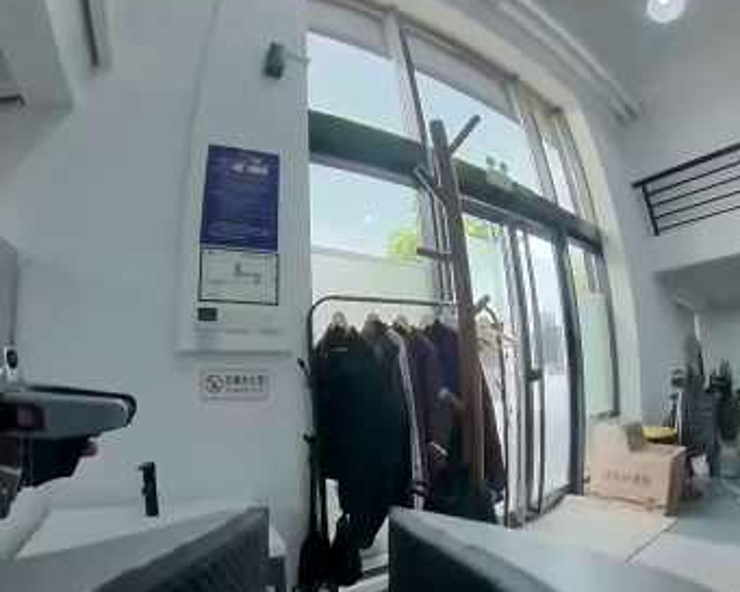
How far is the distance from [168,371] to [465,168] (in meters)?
2.34

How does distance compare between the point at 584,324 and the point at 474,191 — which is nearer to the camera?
the point at 474,191

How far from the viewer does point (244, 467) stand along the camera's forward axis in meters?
1.01

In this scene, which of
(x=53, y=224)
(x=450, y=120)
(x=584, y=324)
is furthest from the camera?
(x=584, y=324)

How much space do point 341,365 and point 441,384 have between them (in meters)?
0.38

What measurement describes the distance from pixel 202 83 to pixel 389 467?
177.0 centimetres

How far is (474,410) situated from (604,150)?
15.739 ft

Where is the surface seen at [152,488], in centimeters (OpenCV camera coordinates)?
(-67.7, 59.0, 77.4)

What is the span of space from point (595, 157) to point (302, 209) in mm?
4031

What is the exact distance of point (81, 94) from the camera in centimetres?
101.4

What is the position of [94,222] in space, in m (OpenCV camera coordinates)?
(-0.984, -0.310, 0.960)

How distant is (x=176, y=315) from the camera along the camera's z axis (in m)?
1.03

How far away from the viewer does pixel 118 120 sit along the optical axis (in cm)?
107.7

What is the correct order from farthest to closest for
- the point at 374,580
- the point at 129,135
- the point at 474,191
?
the point at 474,191 > the point at 374,580 > the point at 129,135

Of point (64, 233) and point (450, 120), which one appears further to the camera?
point (450, 120)

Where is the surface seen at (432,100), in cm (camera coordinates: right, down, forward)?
(56.1, -169.1, 271.2)

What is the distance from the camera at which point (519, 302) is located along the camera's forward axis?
8.015 ft

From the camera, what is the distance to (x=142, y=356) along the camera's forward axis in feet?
3.10

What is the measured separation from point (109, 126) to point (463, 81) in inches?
128.81

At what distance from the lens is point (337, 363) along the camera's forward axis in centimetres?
118.1

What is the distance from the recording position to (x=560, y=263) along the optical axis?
2.96 meters

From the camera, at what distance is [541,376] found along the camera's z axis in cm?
233.0

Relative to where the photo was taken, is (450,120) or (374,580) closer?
(374,580)
